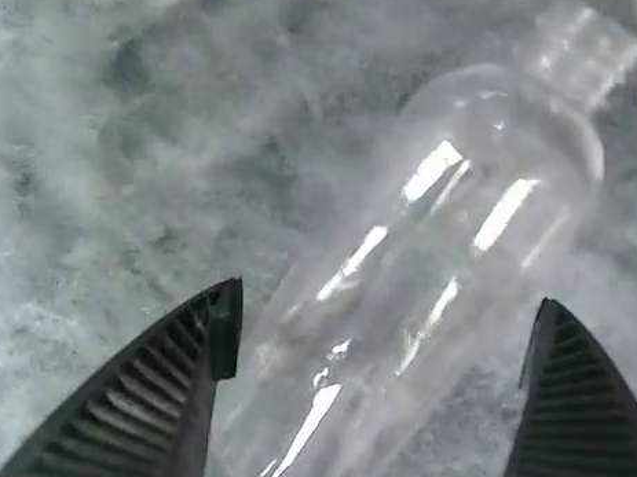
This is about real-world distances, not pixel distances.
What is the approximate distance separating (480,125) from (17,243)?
0.125 m

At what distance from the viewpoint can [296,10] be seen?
139 mm

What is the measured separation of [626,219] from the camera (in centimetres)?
14.3

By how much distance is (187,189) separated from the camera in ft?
0.513

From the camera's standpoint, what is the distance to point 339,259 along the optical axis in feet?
0.516

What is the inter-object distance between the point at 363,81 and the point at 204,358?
0.072 metres

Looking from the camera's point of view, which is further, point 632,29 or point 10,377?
point 10,377

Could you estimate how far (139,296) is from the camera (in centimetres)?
16.8

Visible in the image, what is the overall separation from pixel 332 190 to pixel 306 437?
0.061 metres

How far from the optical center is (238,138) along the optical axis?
0.493 feet

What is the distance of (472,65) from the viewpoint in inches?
5.41

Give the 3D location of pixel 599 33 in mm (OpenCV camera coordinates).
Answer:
(60, -44, 131)

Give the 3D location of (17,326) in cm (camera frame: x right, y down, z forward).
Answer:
(-8.5, 2.5, 17.7)

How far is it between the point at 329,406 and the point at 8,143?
4.15 inches

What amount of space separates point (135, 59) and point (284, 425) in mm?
96

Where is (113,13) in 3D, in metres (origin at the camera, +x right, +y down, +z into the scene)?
(-0.049, -0.053, 0.144)

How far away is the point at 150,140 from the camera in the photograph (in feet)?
0.504

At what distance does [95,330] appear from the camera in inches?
6.83

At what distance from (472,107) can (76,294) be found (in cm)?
11.5
